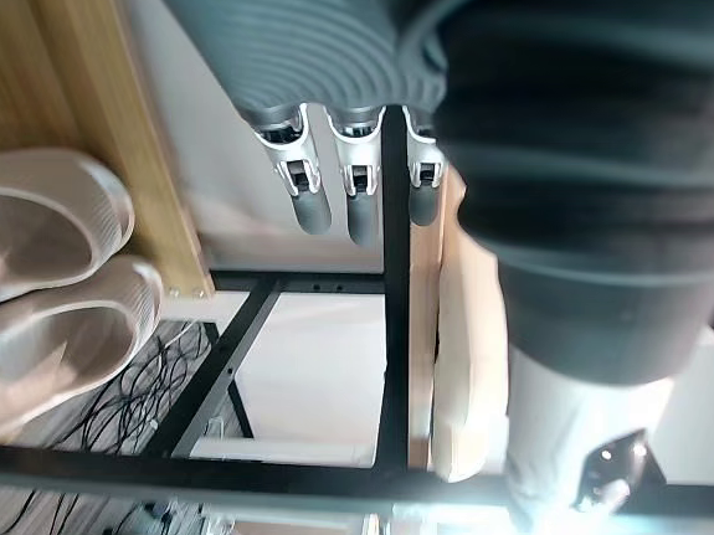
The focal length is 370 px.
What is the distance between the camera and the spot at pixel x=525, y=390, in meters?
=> 0.068 meters
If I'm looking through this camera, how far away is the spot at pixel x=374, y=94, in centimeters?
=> 7.3 centimeters
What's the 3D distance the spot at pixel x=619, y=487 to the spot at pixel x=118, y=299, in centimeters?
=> 37.2 centimeters
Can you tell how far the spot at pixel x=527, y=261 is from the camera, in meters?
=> 0.055 meters
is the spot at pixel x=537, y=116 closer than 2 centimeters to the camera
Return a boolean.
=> False
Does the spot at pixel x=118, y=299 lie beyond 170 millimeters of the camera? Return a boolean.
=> True
